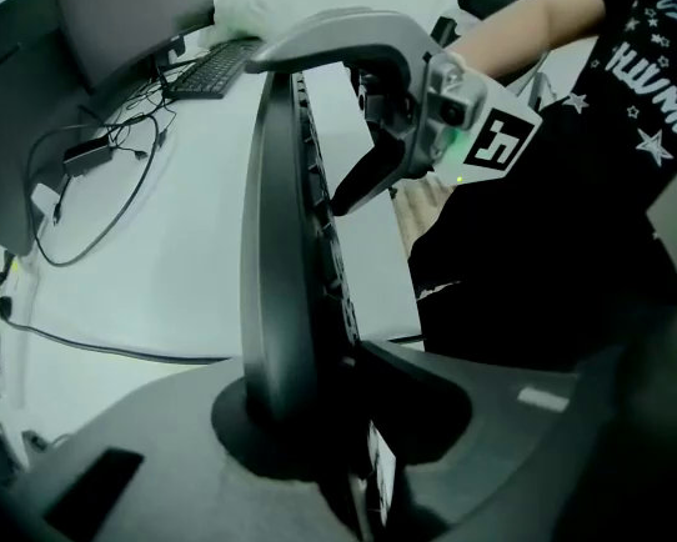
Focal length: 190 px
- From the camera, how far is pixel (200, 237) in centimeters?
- 16.9 centimetres.
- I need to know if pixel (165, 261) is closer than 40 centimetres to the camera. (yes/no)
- Yes.
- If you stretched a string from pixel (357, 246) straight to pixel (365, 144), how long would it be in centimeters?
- 19.1 centimetres.
